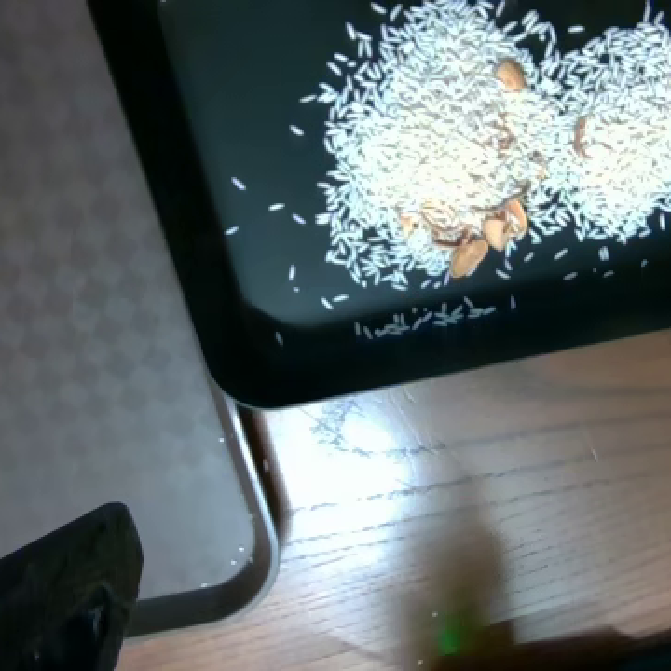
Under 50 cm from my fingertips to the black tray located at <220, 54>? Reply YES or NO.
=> YES
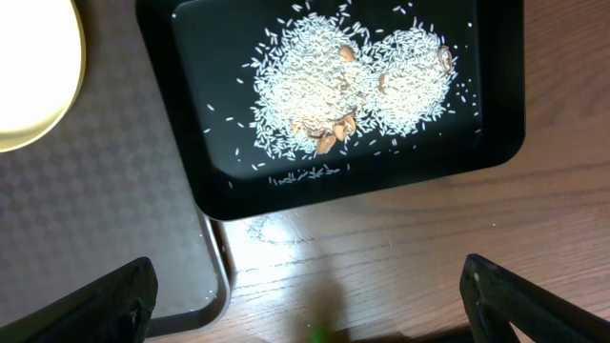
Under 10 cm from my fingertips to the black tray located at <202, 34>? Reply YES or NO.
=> NO
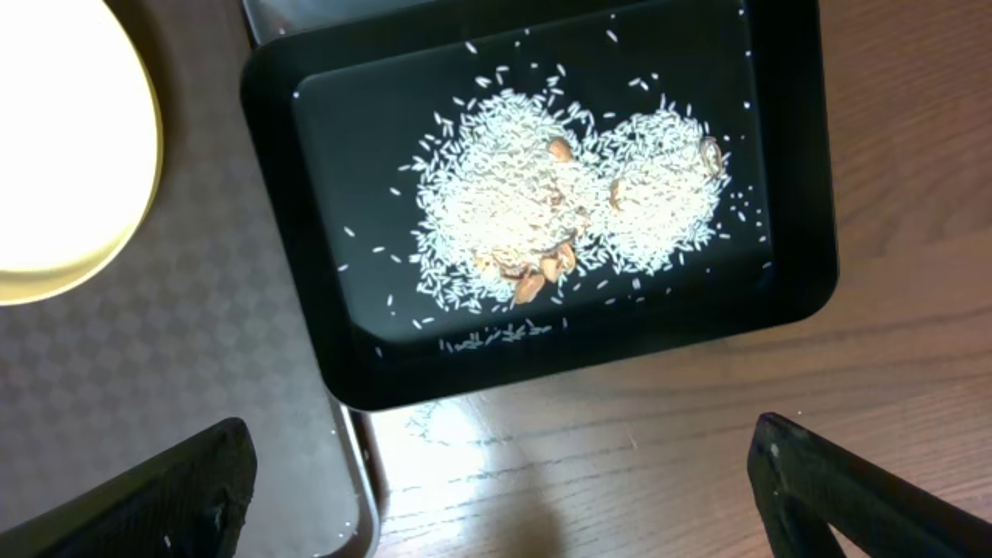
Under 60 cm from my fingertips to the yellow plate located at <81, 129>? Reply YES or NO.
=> YES
